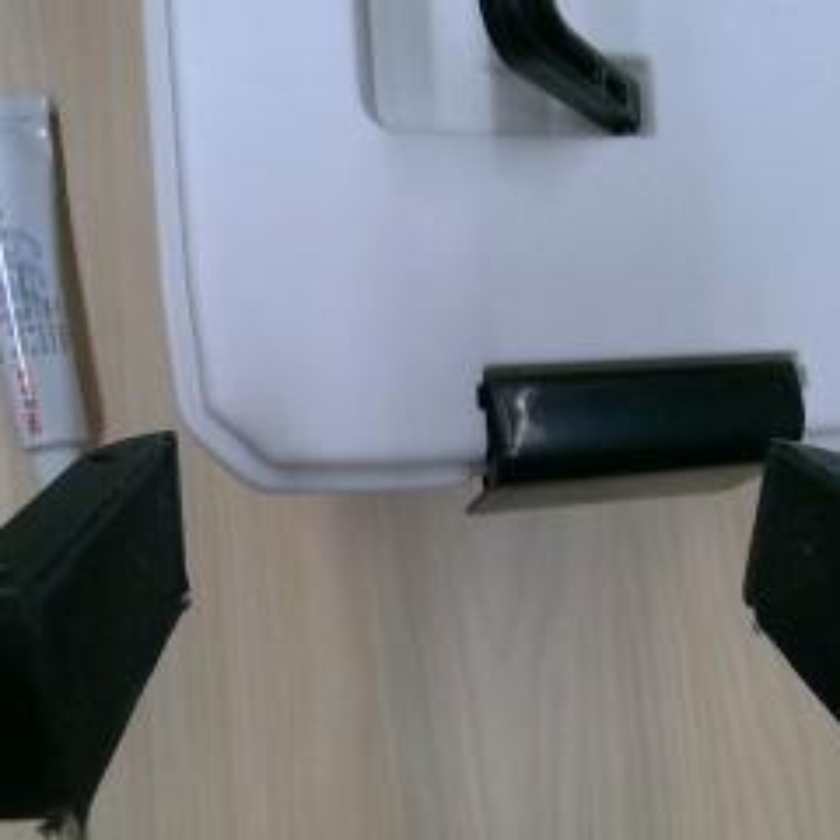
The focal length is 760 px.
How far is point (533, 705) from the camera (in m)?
0.301
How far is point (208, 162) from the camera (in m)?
0.132
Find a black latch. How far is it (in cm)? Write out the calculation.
Location: (642, 428)
Opposite edges: (625, 362), (639, 473)
Apparent size = sqrt((639 - 625)**2 + (473 - 362)**2) = 112 px
Physical size ~ 2.2 cm
Distance from the camera = focal length * physical size / apparent size = 760 * 2.2 / 112 = 14.9 cm
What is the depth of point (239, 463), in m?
0.139
